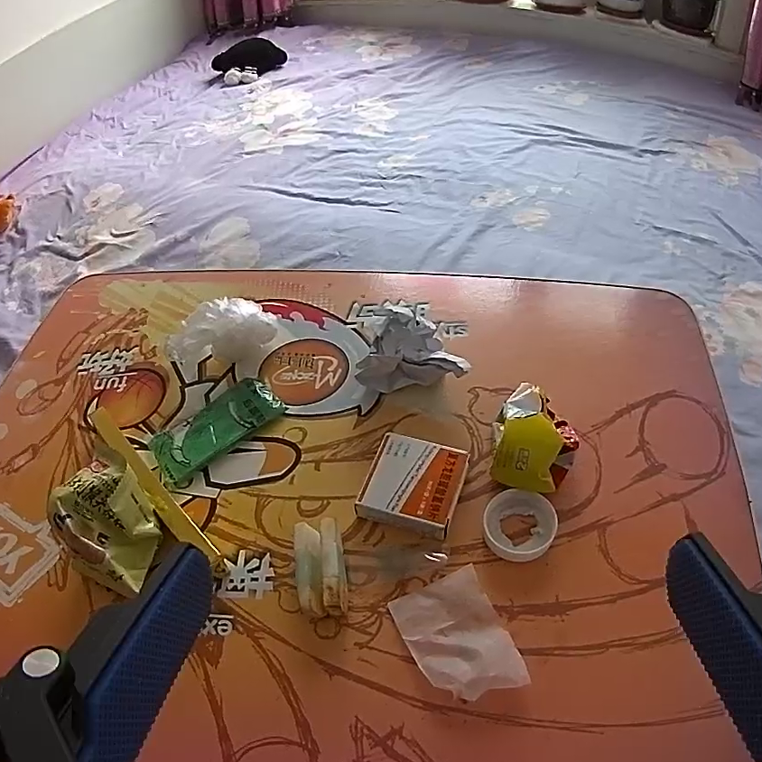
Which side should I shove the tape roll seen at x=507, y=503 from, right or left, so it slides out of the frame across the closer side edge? Left.
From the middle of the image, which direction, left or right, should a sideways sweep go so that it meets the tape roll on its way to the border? Right.
